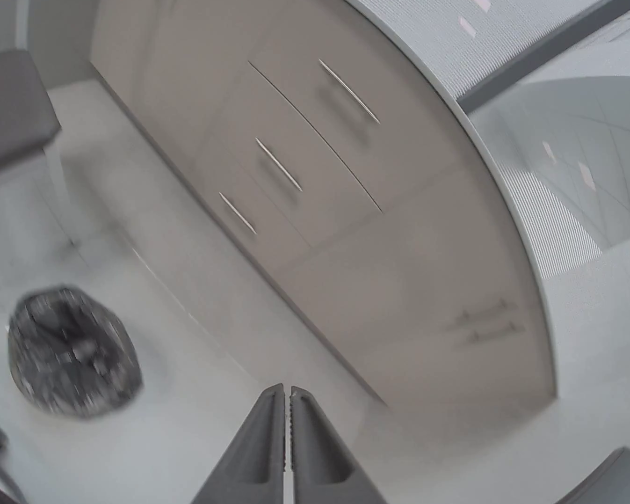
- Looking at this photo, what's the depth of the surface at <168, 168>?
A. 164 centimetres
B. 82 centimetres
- B
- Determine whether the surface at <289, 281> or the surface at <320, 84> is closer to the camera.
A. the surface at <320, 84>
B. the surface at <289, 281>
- A
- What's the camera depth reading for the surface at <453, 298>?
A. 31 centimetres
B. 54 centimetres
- B
